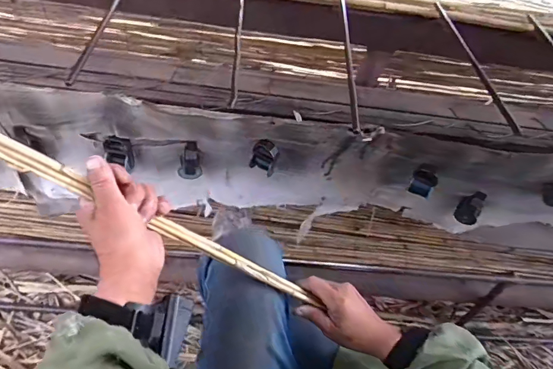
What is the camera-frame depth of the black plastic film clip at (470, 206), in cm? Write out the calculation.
Edges: (478, 191), (462, 224)
Real size across the line of sight ≈ 8.1 cm
Size in pixels = √((478 - 462)² + (224 - 191)²) = 37 px
Focal length ≈ 420 px
Distance = focal length × real size / size in pixels = 420 × 8.1 / 37 = 91.9 cm
